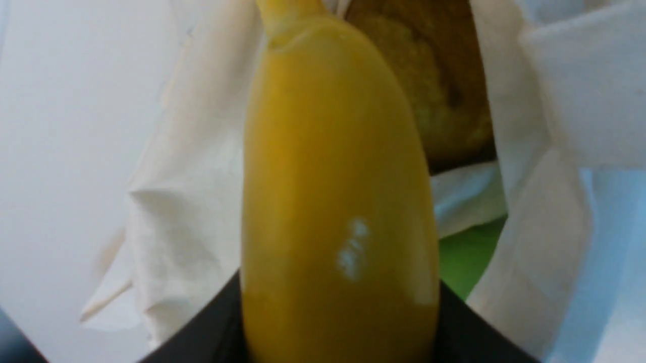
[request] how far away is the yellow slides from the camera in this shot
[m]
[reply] I can't spot any yellow slides.
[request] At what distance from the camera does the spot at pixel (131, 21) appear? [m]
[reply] 0.263 m
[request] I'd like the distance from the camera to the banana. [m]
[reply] 0.076 m
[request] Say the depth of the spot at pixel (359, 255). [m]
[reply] 0.077 m
